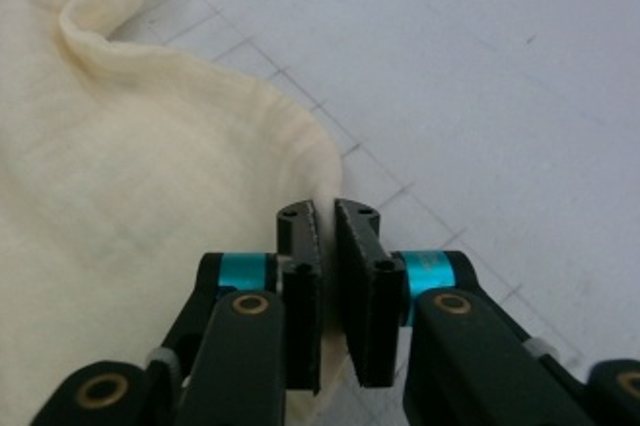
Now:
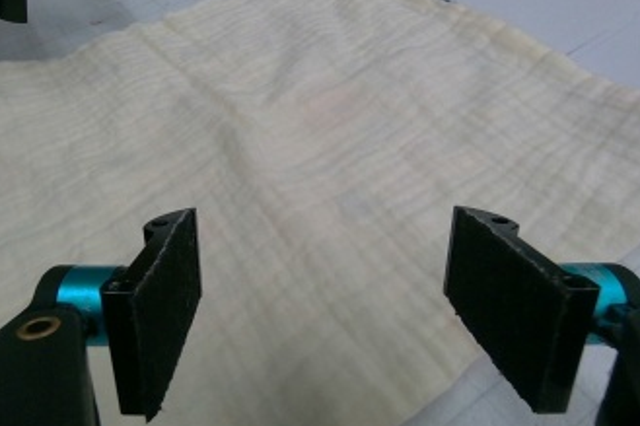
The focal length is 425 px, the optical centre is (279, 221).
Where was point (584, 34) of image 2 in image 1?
out of view
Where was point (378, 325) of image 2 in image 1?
[136, 327]
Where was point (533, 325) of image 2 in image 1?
on the gripper
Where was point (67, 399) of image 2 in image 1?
on the gripper
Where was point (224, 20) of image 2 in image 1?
out of view
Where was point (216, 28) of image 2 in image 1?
out of view
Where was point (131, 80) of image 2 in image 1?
out of view
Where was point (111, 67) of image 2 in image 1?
out of view
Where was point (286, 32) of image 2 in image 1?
out of view
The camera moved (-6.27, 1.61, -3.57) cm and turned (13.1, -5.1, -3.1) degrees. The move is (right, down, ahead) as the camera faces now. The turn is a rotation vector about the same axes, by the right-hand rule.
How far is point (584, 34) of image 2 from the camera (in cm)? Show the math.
Match in image 1: out of view, so can't triangulate
Depth ≈ 22.5 cm
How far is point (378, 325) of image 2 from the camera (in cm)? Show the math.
Match in image 1: (136, 327)
Lens distortion: small
With the camera's turn undone = (136, 327) rotated by (-13.1, 5.1, 3.1) degrees = (158, 426)
Shift in x = 158 - 378 = -220 px
Pixels from centre = 158 - 279 = -121 px
Depth = (focal length · move right - pixels from centre · move ahead) / shift = (425 · (-6.27) - (-121) · (-3.57)) / (-220) = (-2664.75 - 431.97) / (-220) = -3096.72 / (-220) = 14.1 cm
